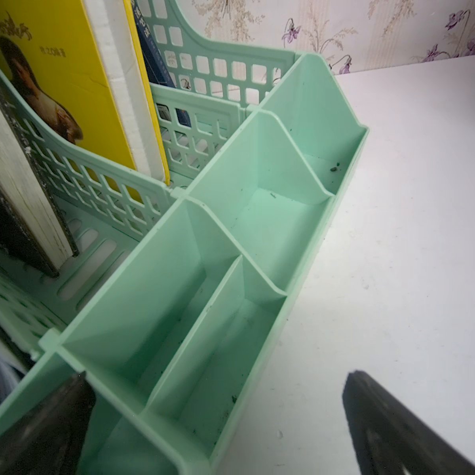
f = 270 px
What is the lateral distance, with direction, from the gripper tips to the mint-green file rack at (296, 164)?
53 mm to the right
The mint-green file rack at (296, 164): does the gripper go up or down in its camera picture to point straight at it?
up
how far do the fingers have to go forward to get to the mint-green file rack at (296, 164)
~121 mm
